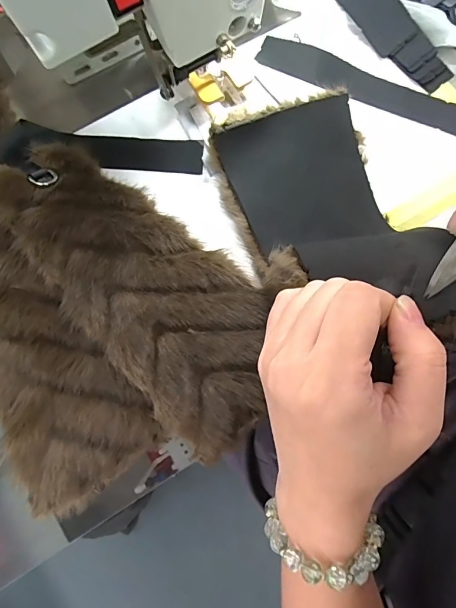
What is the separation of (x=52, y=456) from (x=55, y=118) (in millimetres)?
277

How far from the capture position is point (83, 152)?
12.12 inches

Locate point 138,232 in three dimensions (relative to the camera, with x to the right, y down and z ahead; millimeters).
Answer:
(-66, -53, 278)

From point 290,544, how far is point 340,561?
0.03 meters

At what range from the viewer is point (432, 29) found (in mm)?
307

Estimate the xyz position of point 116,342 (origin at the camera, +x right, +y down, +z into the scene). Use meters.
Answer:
(-0.077, 0.027, 0.262)

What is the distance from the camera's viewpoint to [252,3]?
0.719 ft

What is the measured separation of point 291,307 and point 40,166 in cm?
24.4

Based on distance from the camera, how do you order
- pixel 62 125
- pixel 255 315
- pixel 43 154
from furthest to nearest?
pixel 62 125 > pixel 43 154 > pixel 255 315

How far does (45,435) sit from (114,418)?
0.05 metres

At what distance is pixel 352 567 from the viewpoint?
6.76 inches

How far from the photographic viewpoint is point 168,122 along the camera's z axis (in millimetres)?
318

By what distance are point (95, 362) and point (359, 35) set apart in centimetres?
35.8

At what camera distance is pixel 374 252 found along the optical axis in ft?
0.60

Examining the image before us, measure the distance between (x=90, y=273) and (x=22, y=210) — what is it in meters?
0.07

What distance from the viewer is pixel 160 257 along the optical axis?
279mm

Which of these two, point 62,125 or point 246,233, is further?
point 62,125

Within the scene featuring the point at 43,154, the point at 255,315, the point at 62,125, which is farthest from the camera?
the point at 62,125

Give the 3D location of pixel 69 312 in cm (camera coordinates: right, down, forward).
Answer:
(-11.1, 0.6, 26.7)

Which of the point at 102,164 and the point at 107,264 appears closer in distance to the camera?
the point at 107,264

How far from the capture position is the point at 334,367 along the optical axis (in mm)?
130

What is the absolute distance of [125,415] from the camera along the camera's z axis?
0.26 m

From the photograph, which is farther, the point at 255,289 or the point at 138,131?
the point at 138,131
